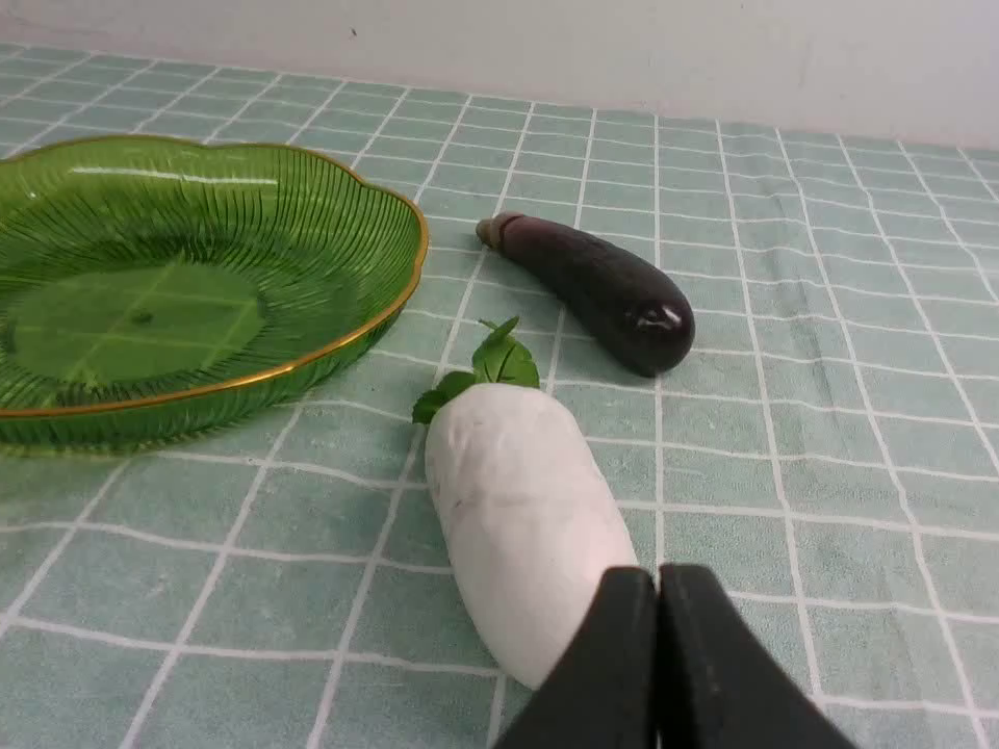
Width of the eggplant please. Measure in millimetres. Roughly is fine. Return JSON.

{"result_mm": 38}

